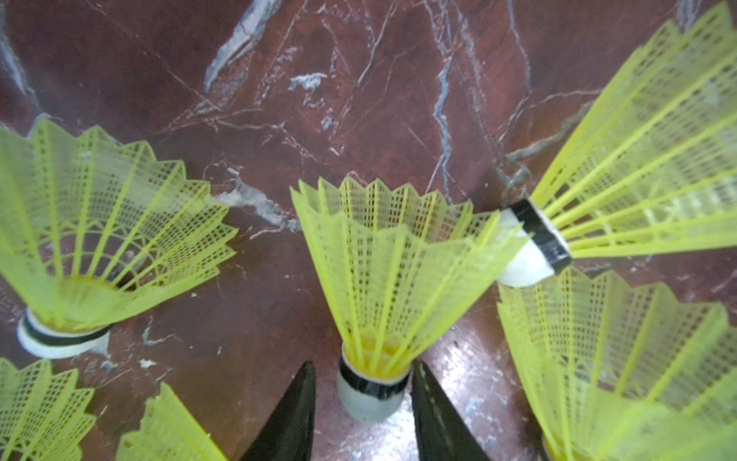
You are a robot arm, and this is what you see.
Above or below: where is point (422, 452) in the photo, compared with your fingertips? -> In the photo, point (422, 452) is below the fingertips.
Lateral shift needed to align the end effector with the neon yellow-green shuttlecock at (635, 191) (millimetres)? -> For the neon yellow-green shuttlecock at (635, 191): 73 millimetres right.
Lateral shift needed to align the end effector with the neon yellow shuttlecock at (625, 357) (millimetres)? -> For the neon yellow shuttlecock at (625, 357): 98 millimetres right.
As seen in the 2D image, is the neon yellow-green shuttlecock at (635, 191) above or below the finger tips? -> In the 2D image, the neon yellow-green shuttlecock at (635, 191) is above the finger tips.
